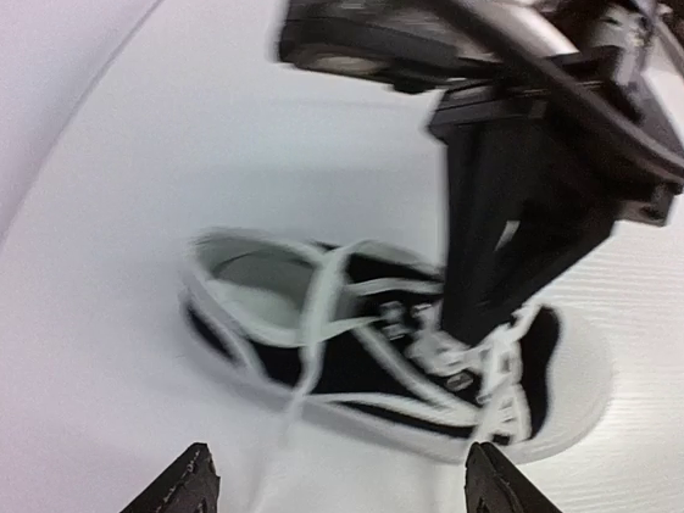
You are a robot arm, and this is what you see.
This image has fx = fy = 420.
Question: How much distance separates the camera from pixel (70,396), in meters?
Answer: About 0.23 meters.

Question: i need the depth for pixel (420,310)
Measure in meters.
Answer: Looks like 0.19 meters.

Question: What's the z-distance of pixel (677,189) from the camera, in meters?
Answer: Its depth is about 0.11 meters.

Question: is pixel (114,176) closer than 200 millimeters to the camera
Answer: No.

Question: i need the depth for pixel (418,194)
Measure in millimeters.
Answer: The depth is 294 millimeters.

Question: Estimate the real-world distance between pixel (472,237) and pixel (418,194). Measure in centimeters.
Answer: About 16 centimeters.

